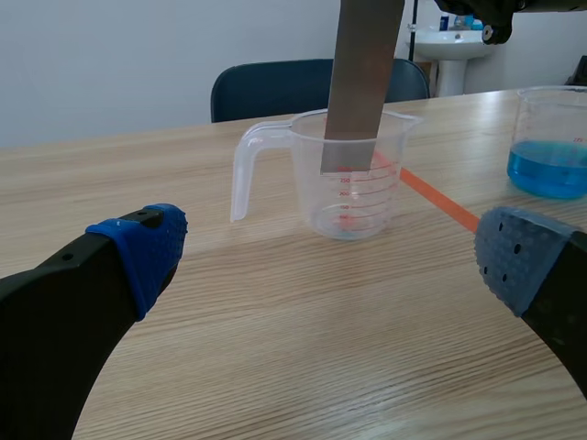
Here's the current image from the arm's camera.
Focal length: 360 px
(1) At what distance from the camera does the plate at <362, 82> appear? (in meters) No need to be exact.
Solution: About 0.26 meters.
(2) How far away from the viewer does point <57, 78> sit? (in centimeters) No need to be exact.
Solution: 114 centimeters or so.
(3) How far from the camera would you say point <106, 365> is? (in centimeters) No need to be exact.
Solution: Around 19 centimeters.
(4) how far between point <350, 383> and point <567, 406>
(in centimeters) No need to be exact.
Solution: Best guess: 10 centimeters.
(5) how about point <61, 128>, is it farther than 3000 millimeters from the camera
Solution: no
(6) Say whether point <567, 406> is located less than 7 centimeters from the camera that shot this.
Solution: no
